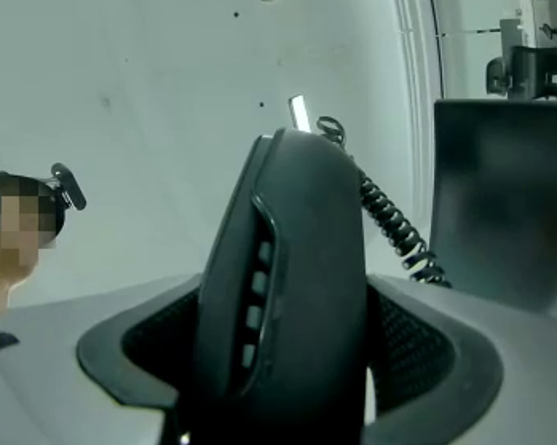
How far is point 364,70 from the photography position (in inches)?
108.12

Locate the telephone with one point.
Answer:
(286,294)

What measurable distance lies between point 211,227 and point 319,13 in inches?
128.31

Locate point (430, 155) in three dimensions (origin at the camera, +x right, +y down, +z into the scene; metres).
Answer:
(2.121, -0.848, 2.931)

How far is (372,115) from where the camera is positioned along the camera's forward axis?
313.9 centimetres

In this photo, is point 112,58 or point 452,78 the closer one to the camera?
point 112,58

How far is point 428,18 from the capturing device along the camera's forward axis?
1902mm

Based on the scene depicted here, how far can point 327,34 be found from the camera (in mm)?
2744

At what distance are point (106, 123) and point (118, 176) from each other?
0.479m

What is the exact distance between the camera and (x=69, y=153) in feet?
5.160

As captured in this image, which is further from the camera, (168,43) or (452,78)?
(452,78)

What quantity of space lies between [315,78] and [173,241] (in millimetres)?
2785

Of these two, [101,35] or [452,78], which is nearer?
[101,35]

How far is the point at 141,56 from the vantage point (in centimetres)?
160.3

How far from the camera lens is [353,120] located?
3.396 m

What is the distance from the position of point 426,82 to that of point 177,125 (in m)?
2.943

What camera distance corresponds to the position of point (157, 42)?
1.635 meters

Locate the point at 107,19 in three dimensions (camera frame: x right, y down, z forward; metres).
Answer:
(-1.467, -1.593, 1.290)
